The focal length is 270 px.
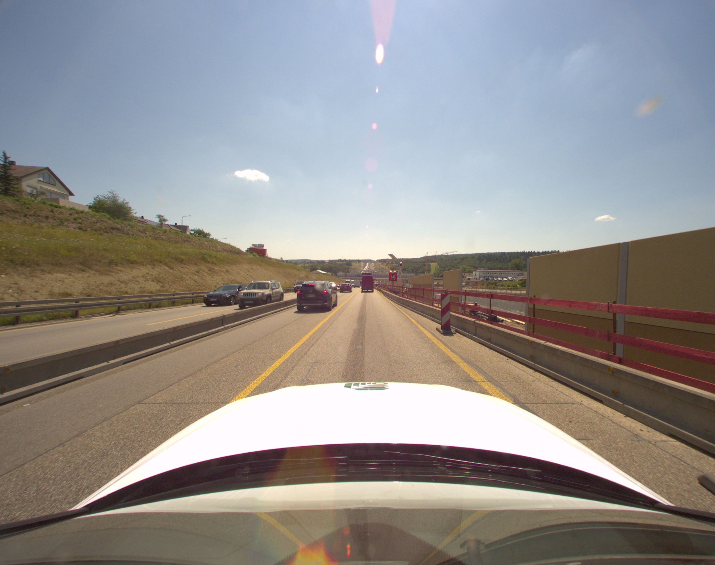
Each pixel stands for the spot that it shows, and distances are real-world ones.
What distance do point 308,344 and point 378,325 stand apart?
3319mm

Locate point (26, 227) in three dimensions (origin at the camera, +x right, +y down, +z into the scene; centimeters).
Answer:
(-3394, -531, 2702)

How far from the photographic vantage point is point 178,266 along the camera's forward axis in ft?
98.3

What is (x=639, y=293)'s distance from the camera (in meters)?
7.99

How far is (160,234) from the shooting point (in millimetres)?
47733

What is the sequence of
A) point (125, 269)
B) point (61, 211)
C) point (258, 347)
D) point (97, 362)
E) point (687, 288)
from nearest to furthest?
point (97, 362) < point (258, 347) < point (687, 288) < point (125, 269) < point (61, 211)

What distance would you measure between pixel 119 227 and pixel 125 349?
4717 centimetres

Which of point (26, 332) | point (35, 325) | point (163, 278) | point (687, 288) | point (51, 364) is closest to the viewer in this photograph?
point (51, 364)

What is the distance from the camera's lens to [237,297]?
19293 millimetres

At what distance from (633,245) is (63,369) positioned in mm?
13759

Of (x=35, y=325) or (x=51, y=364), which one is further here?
(x=35, y=325)

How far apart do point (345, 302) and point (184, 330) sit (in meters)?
13.8

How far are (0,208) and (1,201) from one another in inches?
53.5

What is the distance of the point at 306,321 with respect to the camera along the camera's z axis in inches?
417

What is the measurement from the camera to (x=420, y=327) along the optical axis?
9.02 metres

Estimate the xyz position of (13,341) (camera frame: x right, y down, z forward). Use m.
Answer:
(-9.53, 1.62, 7.29)

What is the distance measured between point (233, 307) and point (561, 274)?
17929 millimetres

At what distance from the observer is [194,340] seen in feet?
23.6

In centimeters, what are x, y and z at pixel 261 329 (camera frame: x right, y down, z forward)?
(-336, 159, 893)

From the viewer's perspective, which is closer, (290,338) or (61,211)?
(290,338)

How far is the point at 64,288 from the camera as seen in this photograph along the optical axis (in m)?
15.7

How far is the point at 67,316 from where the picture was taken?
11.7 meters
